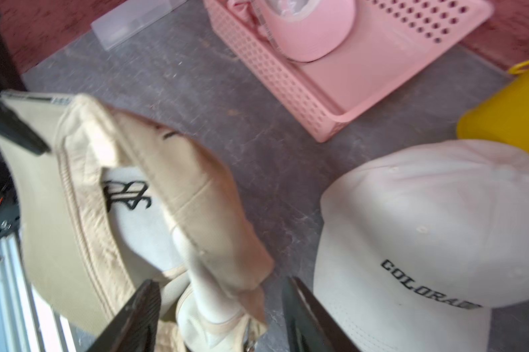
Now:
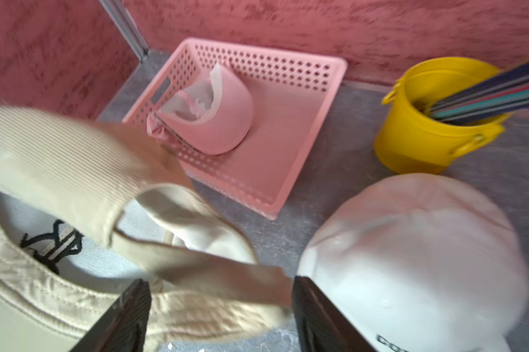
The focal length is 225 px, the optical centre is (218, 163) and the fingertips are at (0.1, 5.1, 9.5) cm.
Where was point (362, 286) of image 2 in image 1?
[405, 208]
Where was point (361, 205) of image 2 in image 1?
[439, 148]
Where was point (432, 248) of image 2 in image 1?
[504, 203]
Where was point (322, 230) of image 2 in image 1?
[377, 161]
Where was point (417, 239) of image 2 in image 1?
[490, 191]
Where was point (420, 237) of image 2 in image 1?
[494, 190]
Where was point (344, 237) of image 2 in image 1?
[403, 168]
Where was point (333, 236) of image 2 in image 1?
[390, 166]
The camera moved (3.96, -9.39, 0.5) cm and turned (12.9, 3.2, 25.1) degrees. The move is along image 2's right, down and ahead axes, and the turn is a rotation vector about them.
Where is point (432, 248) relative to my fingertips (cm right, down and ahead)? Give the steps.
In image 1: (504, 203)
Lens distortion: small
Corrected for the turn = (504, 203) rotated by (-12.9, -3.2, -25.1) degrees = (475, 133)
Parallax in y = 133 - 248 = -115 px
Pixels from centre = 133 - 163 = -30 px
Depth = (focal length · move down - pixels from centre · move ahead) / parallax = (225 · (-9.39) - (-30) · 0.5) / (-115) = (-2112.75 - (-15)) / (-115) = -2097.75 / (-115) = 18.2 cm
Right of the camera ≈ 17.4 cm
Down from the camera ≈ 6.5 cm
From the fingertips = (right, down, depth) - fingertips = (17.4, 6.5, 18.2) - (0.1, 5.1, 9.5) = (17.3, 1.4, 8.7) cm
Between the fingers? no
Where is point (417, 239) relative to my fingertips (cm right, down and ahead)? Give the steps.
In image 1: (490, 191)
Lens distortion: small
Corrected for the turn = (490, 191) rotated by (-12.9, -3.2, -25.1) degrees = (458, 129)
Parallax in y = 129 - 239 = -110 px
Pixels from centre = 129 - 163 = -34 px
Depth = (focal length · move down - pixels from centre · move ahead) / parallax = (225 · (-9.39) - (-34) · 0.5) / (-110) = (-2112.75 - (-17)) / (-110) = -2095.75 / (-110) = 19.1 cm
Right of the camera ≈ 17.0 cm
Down from the camera ≈ 6.0 cm
From the fingertips = (right, down, depth) - fingertips = (17.0, 6.0, 19.1) - (0.1, 5.1, 9.5) = (16.9, 0.9, 9.6) cm
Between the fingers? no
